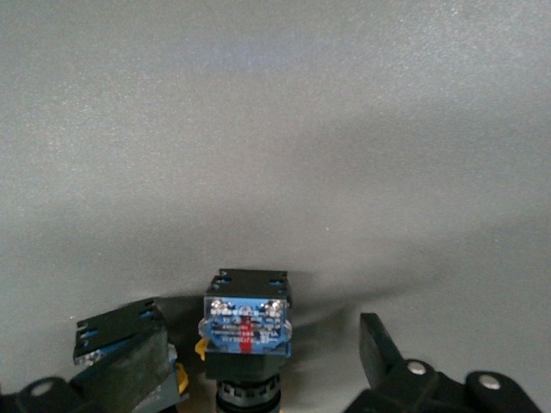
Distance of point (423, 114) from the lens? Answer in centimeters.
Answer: Roughly 14.1cm.
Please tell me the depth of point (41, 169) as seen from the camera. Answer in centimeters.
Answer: I'd say 14.8cm.
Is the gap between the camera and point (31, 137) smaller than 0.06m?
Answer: No.
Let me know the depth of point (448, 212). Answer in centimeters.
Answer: It's about 14.9cm away.
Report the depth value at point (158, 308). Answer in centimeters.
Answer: Around 16.2cm.
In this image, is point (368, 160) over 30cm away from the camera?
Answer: No.
